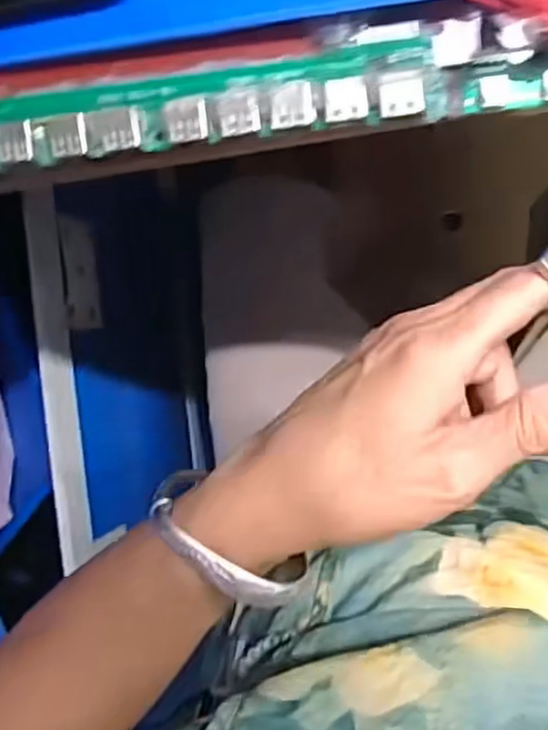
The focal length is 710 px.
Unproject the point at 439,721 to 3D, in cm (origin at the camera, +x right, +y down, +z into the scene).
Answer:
(6.8, 14.4, 29.1)

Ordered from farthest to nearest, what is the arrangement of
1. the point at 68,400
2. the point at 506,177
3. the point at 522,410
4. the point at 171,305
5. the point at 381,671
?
the point at 506,177
the point at 171,305
the point at 68,400
the point at 381,671
the point at 522,410

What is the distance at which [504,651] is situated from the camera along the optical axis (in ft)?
0.957

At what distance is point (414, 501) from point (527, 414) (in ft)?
0.141

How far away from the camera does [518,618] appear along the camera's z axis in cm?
30.3

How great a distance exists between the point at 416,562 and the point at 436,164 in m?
0.626

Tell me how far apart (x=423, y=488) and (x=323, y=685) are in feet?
0.472

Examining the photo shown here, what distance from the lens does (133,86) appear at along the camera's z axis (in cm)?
25.2

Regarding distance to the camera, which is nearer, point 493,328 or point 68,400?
point 493,328

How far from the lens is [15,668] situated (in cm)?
28.1

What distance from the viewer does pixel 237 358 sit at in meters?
0.547

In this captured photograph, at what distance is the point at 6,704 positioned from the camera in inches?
11.01

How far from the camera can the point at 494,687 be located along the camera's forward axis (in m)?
0.288

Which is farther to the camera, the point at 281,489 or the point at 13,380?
the point at 13,380

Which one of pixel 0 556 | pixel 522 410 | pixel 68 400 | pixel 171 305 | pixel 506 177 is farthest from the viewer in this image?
pixel 506 177

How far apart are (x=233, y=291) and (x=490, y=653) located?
340mm

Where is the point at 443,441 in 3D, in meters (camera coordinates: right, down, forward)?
(0.051, 0.022, 0.207)

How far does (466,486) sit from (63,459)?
1.338 ft

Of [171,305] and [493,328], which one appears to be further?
[171,305]

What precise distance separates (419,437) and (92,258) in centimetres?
45.4

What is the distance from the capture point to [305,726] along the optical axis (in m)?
0.293

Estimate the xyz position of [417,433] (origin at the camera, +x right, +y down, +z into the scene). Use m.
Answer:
(0.043, 0.020, 0.207)

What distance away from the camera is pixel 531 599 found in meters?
0.353
